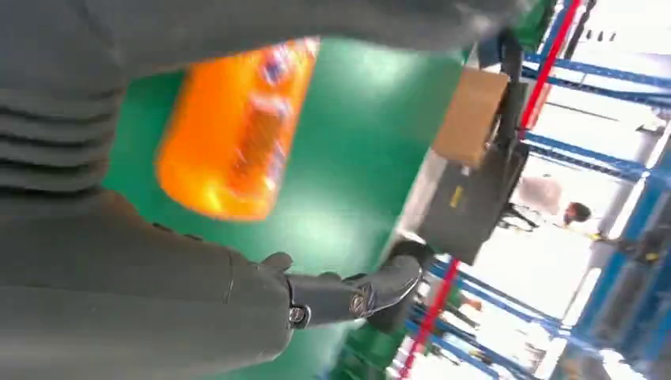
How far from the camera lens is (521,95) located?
814 mm

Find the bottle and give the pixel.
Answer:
(237, 131)

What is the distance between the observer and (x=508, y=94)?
0.827 meters

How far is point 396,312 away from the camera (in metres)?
1.061

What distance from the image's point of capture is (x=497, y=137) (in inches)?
34.58

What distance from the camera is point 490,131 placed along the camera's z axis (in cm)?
88.0
